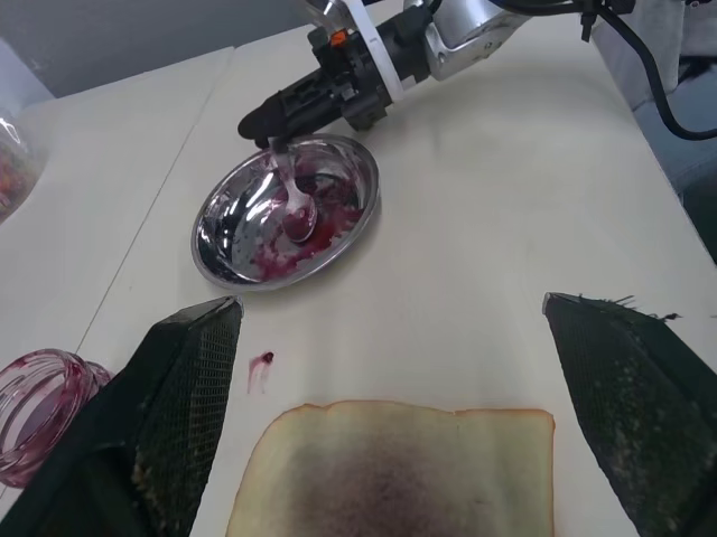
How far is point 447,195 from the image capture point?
0.293m

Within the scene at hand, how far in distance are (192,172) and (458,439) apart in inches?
13.95

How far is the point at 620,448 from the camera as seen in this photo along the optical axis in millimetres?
74

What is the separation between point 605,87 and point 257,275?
0.276 meters

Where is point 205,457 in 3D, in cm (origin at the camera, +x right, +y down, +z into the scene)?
(-2.7, 3.3, 7.8)

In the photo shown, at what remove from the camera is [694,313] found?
0.199m

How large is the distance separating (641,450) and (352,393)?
169 mm

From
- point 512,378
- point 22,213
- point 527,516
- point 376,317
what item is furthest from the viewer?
point 22,213

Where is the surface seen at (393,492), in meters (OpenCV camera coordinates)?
(0.015, 0.091, 0.181)

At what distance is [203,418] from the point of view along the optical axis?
0.253 feet

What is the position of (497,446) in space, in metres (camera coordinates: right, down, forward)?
(0.057, 0.072, 0.181)

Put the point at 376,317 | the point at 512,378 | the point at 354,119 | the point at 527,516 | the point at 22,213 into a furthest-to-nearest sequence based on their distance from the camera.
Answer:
the point at 22,213, the point at 354,119, the point at 376,317, the point at 512,378, the point at 527,516

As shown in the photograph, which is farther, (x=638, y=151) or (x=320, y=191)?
(x=320, y=191)

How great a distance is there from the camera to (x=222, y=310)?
0.088 meters

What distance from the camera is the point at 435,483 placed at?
179 millimetres

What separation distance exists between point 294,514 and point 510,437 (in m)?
0.096

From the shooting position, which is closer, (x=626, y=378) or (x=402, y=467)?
(x=626, y=378)

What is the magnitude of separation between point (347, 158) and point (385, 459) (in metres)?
0.203

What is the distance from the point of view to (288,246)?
0.308m

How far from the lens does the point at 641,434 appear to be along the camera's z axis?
68mm

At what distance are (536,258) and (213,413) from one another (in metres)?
0.205

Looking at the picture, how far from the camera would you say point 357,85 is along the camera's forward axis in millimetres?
291

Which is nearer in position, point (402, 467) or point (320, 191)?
point (402, 467)
